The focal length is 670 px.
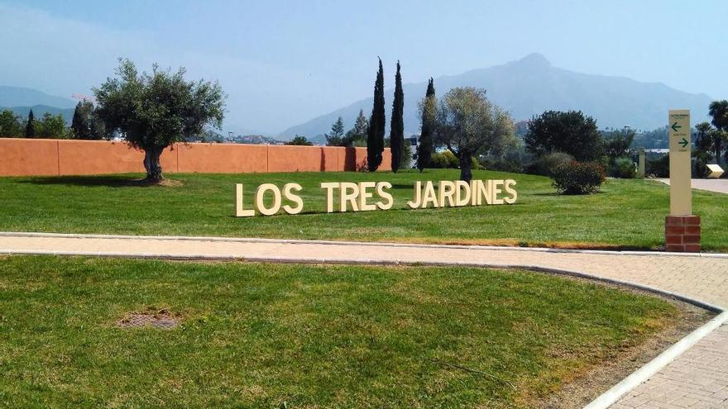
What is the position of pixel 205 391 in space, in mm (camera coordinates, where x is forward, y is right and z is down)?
(5234, -1229, 1451)

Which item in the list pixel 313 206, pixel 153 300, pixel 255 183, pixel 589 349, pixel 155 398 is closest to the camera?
pixel 155 398

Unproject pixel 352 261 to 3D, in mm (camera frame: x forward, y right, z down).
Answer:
(10312, -183, 873)

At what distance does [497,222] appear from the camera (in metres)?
17.8

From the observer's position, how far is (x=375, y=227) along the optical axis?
53.1ft

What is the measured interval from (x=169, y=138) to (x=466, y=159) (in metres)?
16.0

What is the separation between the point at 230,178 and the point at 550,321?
27.3 metres

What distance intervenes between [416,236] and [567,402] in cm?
923

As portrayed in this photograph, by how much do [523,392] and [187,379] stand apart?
2700 mm

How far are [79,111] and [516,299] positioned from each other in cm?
6063

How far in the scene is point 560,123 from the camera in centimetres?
7119

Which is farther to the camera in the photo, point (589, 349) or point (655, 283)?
point (655, 283)

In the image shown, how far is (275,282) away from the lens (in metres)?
8.65

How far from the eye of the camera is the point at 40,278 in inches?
338

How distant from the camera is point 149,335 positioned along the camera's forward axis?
648 centimetres

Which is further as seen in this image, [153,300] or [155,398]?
[153,300]

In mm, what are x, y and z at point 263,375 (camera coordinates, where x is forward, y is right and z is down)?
(5559, -828, 1411)

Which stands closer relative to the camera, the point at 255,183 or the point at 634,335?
the point at 634,335

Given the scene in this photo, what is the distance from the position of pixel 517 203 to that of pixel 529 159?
4730 cm

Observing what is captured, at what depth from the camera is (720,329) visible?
23.5ft

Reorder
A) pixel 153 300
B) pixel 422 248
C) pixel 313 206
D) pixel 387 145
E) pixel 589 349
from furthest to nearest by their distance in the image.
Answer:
pixel 387 145, pixel 313 206, pixel 422 248, pixel 153 300, pixel 589 349

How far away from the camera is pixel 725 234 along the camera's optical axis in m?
15.0

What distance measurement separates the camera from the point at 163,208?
19.5 meters
